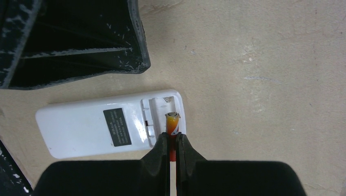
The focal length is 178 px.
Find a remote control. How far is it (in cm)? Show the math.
Pixel: (89, 126)
Opposite edges: (41, 134), (185, 116)
Span in the image = √((185 - 41)² + (134 - 116)²) = 145 px
True span ≈ 13.3 cm
Depth = focal length · true span / span in the image = 178 · 13.3 / 145 = 16.3 cm
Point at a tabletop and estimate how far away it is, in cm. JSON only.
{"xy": [265, 81], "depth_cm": 16.4}
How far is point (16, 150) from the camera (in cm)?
18.7
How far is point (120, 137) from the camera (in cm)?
16.1
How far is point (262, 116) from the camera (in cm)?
17.5
